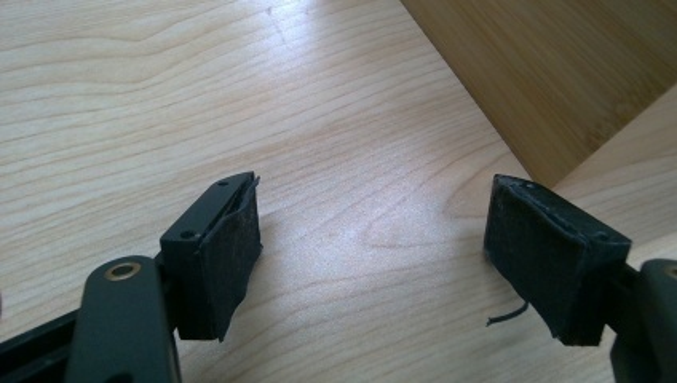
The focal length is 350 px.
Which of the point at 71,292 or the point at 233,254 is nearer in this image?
the point at 233,254

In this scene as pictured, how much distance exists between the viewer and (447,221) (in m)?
0.11

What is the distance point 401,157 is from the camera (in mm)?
123

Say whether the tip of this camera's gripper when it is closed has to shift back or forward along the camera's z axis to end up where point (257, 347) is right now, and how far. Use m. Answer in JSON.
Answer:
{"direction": "back", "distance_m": 0.020}

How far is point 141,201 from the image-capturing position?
0.371 feet

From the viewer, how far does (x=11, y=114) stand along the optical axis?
0.13 metres

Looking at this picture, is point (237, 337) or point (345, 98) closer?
point (237, 337)

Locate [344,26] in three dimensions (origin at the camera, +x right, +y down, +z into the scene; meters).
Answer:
(0.002, -0.074, 0.154)

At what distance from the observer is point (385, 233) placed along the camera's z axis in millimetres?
110

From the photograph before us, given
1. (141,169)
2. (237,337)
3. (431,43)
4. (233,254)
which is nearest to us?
(233,254)

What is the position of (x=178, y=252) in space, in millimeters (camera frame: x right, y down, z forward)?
(-28, 11, 61)

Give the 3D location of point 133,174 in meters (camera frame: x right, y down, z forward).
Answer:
(-0.070, -0.006, 0.118)

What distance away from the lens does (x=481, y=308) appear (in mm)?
100

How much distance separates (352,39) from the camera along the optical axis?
150 mm

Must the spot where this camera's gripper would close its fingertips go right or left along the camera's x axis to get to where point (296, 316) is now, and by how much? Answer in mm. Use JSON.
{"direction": "left", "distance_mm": 22}

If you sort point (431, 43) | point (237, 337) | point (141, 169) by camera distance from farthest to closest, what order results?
point (431, 43), point (141, 169), point (237, 337)

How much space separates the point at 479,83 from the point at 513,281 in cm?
7.9

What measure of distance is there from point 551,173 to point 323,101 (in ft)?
0.28

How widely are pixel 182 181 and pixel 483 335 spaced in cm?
10.5

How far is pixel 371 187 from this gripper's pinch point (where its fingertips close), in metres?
0.01

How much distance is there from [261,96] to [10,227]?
0.300 ft

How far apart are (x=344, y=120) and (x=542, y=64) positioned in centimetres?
6.6

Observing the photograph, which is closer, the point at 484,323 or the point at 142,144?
the point at 484,323

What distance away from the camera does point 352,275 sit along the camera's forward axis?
4.08 inches

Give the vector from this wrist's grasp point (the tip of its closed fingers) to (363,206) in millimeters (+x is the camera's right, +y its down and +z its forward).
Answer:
(-2, -3, 1)

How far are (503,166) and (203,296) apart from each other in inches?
4.17

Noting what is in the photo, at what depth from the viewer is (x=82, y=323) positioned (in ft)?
0.16
